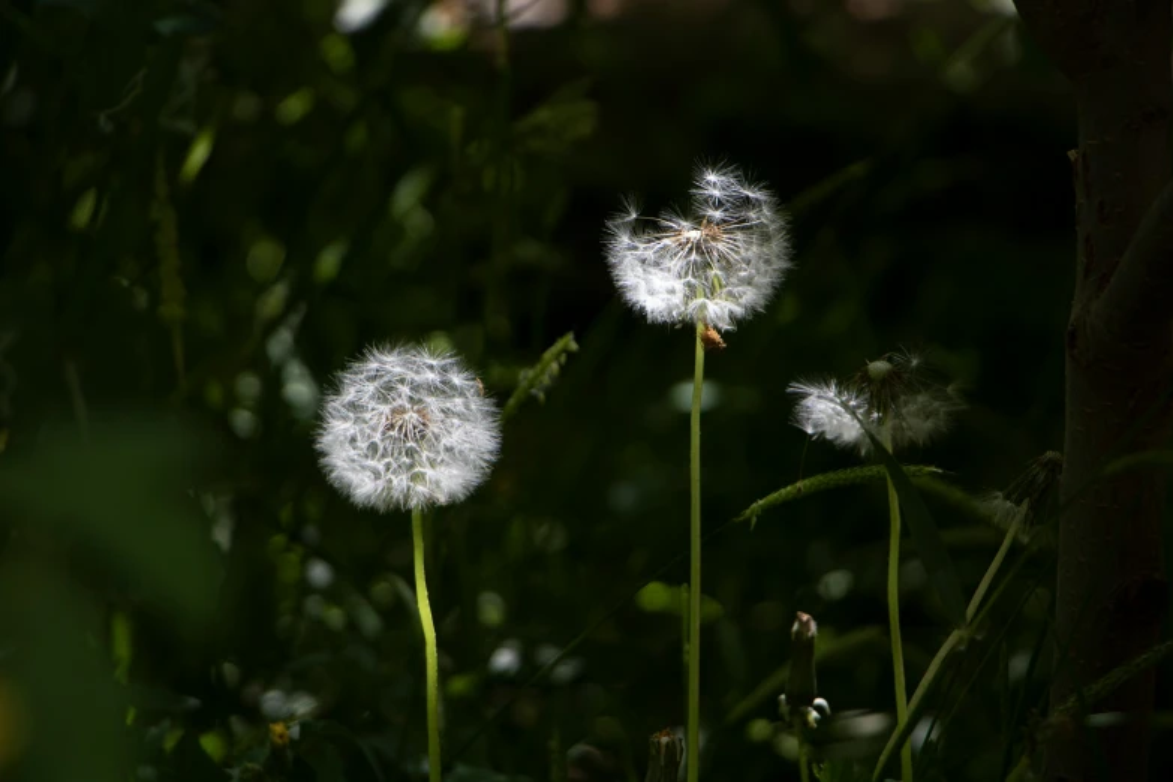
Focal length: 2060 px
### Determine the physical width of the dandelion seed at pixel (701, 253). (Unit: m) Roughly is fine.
0.04 m

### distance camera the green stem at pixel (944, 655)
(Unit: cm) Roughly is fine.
48 cm

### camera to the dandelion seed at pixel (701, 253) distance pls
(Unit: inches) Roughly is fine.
20 in

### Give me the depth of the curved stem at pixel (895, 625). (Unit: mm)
499 mm

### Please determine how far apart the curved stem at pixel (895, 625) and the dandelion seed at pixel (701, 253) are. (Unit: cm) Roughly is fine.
10 cm

